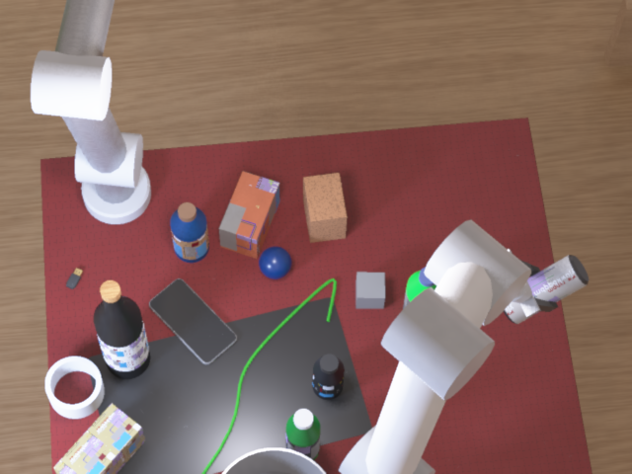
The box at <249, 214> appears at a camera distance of 2.76 metres.
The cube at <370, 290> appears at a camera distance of 2.74 metres.
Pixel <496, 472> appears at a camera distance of 2.66 metres.
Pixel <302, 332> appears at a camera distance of 2.75 metres.
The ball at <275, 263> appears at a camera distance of 2.75 metres.
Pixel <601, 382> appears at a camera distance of 3.54 metres.
